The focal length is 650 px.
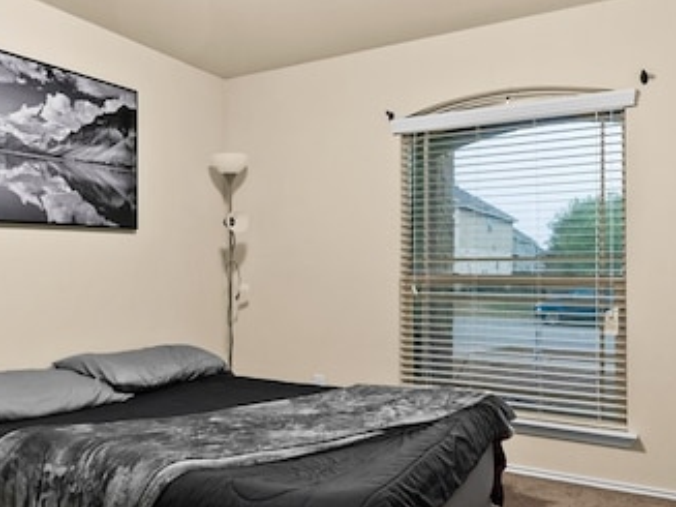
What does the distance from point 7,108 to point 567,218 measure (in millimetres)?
2942

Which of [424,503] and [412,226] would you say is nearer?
[424,503]

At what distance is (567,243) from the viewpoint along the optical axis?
12.0ft

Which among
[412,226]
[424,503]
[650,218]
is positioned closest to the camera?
[424,503]

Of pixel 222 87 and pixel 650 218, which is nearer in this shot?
pixel 650 218

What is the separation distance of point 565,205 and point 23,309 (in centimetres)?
289

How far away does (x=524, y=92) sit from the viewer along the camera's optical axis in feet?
12.3

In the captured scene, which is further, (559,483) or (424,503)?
(559,483)

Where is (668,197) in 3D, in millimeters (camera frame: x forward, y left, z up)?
(3396, -1606, 270)

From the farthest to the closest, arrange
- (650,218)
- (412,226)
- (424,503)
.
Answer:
(412,226) → (650,218) → (424,503)

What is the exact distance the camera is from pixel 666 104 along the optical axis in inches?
134

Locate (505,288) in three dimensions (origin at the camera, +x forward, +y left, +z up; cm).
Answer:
(380, -93, -20)

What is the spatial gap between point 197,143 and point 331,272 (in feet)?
4.22

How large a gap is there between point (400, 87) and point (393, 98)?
7 centimetres

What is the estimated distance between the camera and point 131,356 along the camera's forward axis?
3.30 m

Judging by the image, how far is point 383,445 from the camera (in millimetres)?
2284

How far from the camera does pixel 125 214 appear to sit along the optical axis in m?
3.74

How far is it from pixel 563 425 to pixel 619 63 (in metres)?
1.90

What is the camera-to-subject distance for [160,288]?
403 centimetres

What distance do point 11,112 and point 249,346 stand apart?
224 cm

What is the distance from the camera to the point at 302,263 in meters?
4.38

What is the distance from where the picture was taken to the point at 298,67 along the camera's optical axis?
175 inches

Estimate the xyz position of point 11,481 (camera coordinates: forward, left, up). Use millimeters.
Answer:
(2043, 1089, -758)
